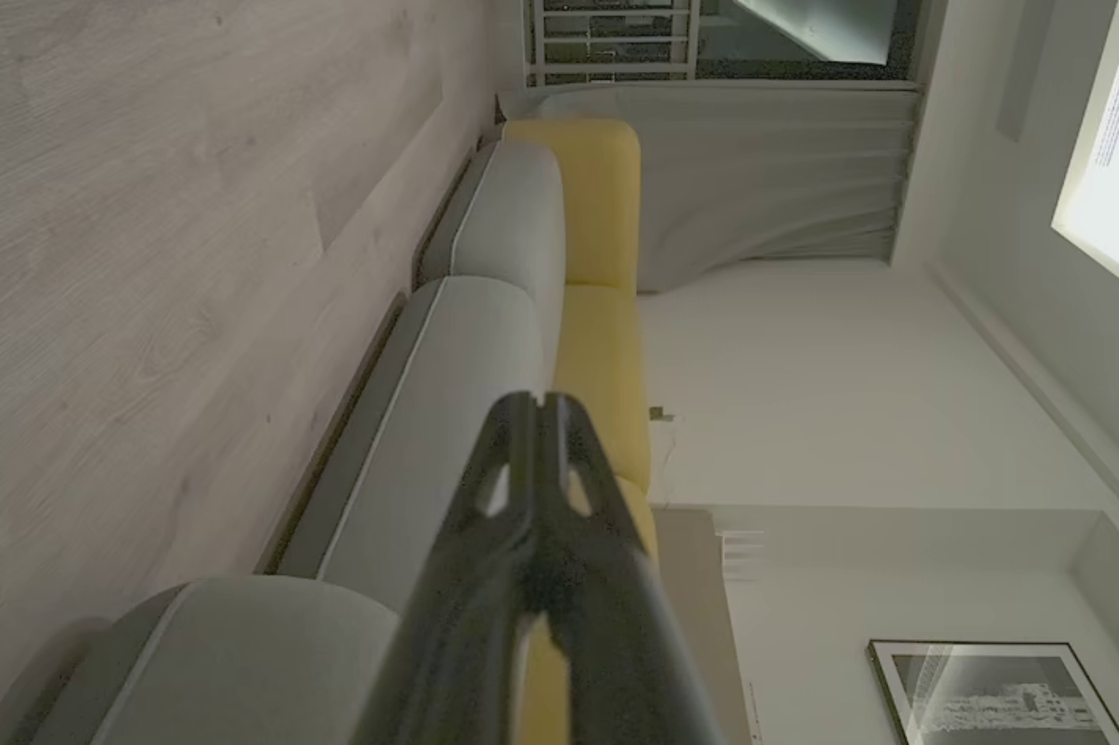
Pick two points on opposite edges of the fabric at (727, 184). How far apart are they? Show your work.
Real size ≈ 91.6 cm
Endpoints: (727, 82), (727, 263)
Size in pixels = 263 - 82 = 181 px
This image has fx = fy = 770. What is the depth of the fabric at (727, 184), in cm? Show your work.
Depth = focal length · real size / size in pixels = 770 · 91.6 / 181 = 389.7 cm
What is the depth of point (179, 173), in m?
0.930
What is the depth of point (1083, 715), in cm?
220.5
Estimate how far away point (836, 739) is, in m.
2.149
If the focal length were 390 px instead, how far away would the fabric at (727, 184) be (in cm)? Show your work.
Depth = focal length · real size / size in pixels = 390 · 91.6 / 181 = 197.4 cm
